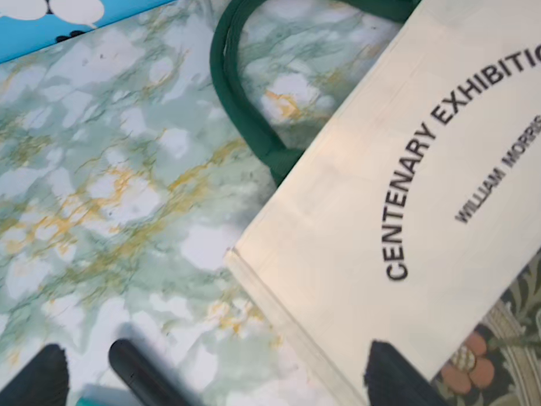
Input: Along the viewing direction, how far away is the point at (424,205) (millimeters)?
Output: 281 millimetres
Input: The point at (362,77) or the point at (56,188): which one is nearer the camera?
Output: the point at (362,77)
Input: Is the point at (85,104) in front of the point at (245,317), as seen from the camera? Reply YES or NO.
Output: NO
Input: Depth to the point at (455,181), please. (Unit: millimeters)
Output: 278 millimetres
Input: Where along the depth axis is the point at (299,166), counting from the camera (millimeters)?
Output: 308 millimetres
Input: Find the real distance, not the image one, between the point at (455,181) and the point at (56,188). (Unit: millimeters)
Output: 362 millimetres
